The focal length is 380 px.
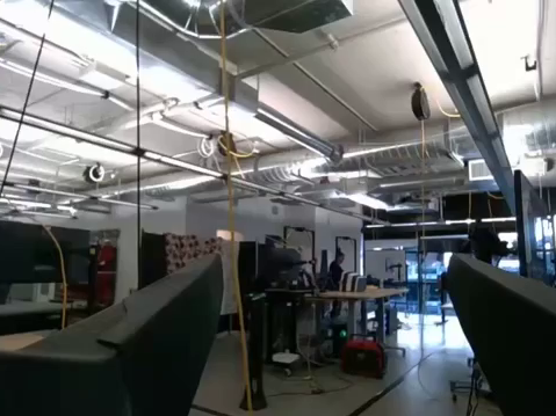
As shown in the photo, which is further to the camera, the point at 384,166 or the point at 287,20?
the point at 384,166

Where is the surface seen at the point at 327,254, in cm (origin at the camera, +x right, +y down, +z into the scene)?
(66.7, 61.6, 494.9)

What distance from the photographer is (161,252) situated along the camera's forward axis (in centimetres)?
494.6

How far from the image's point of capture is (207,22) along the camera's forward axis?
230.7cm

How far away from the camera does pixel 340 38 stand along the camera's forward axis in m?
2.645

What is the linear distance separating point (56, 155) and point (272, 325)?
350.2cm

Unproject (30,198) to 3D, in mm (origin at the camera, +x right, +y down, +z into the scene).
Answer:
(-3192, -118, 5074)

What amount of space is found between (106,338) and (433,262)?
5138mm

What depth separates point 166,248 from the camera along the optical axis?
5026mm

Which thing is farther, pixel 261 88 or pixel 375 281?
pixel 375 281

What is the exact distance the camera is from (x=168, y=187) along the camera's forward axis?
5123mm

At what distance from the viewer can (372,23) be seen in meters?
2.491

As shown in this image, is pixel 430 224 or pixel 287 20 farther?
pixel 430 224

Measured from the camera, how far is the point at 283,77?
3140 millimetres

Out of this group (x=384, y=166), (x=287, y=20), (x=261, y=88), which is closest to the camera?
(x=287, y=20)

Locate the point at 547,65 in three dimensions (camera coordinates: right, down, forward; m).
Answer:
(2.020, -1.073, 2.669)

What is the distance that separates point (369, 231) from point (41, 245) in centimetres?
379.6

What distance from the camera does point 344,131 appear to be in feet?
13.497

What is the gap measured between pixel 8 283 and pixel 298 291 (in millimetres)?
2702

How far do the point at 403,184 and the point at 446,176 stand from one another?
21.19 inches

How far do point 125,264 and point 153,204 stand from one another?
0.914 metres

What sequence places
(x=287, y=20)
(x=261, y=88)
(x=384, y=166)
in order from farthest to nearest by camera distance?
(x=384, y=166)
(x=261, y=88)
(x=287, y=20)

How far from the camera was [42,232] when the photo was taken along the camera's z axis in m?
2.332
